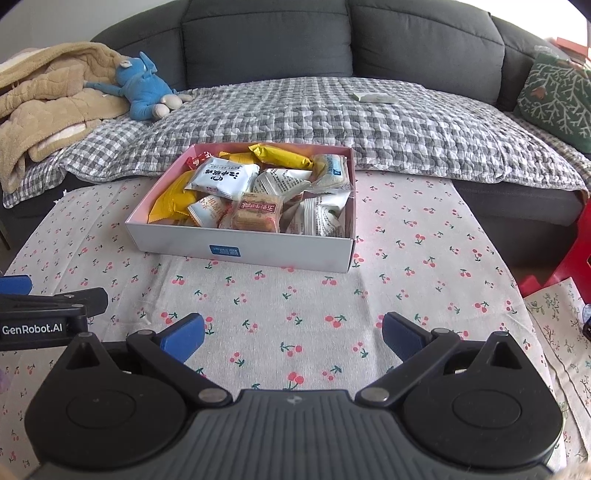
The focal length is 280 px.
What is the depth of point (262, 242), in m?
0.258
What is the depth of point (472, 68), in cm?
63.7
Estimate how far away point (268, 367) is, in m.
0.204
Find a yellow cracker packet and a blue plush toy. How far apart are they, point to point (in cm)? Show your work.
Yellow cracker packet: at (273, 156), depth ≈ 34.1 cm
Blue plush toy: at (148, 94), depth ≈ 61.8 cm
Gap in the image plane ≈ 51.3 cm
Depth gap = 61.8 - 34.1 = 27.7 cm
Distance = sqrt(gap in the image plane^2 + depth gap^2) = sqrt(51.3^2 + 27.7^2) = 58.3 cm
